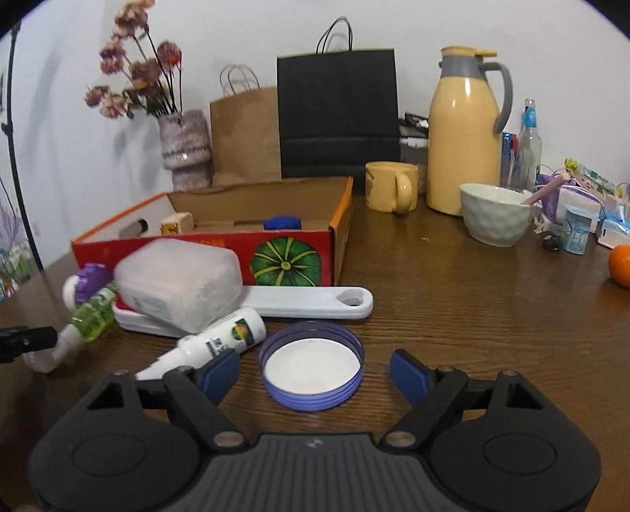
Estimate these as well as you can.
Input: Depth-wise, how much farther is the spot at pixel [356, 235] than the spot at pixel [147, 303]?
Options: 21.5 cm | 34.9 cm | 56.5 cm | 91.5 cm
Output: 21.5 cm
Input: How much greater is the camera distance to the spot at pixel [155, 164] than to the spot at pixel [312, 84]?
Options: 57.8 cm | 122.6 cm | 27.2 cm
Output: 27.2 cm
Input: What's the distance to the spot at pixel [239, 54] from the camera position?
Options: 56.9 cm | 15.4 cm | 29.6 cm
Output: 56.9 cm
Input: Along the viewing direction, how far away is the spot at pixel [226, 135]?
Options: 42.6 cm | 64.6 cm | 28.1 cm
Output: 64.6 cm
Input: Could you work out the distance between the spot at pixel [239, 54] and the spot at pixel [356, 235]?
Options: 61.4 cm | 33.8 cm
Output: 61.4 cm
